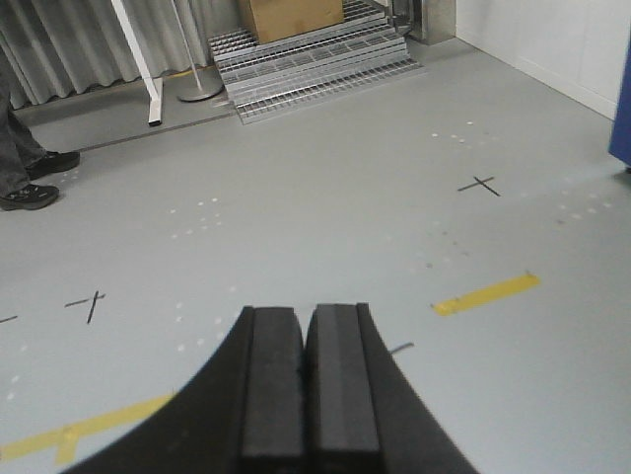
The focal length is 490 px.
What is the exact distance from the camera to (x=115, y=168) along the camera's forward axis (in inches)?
87.58

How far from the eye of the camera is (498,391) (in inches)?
41.30

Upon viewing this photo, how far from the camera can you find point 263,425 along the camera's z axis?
102 mm

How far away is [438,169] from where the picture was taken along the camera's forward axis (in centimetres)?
176.7

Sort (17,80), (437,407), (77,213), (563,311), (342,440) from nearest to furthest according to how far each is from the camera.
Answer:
(342,440) < (437,407) < (563,311) < (77,213) < (17,80)

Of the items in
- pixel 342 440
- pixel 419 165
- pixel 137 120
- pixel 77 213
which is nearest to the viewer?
pixel 342 440

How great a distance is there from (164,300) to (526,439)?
1.008 meters

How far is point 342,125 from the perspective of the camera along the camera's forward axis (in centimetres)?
217.7

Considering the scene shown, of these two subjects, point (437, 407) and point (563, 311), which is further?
point (563, 311)

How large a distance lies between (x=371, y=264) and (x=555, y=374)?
0.546 m

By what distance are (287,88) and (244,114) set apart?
0.909 feet

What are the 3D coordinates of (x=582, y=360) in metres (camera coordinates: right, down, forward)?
(0.607, 0.318, 1.070)

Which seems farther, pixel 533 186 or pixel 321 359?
pixel 533 186

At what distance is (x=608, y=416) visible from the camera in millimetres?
965

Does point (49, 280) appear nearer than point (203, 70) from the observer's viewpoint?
Yes

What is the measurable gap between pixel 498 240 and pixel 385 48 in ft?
4.863

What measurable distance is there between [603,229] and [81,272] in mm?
1621

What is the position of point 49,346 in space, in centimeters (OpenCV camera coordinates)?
(-72.4, 37.2, 139.2)

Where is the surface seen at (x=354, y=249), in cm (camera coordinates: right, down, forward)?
(15.4, 10.5, 149.6)

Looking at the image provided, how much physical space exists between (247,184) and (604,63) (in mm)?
1397

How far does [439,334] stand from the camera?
1192mm

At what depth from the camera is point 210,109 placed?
2.590 m

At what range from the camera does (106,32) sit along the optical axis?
2924 mm
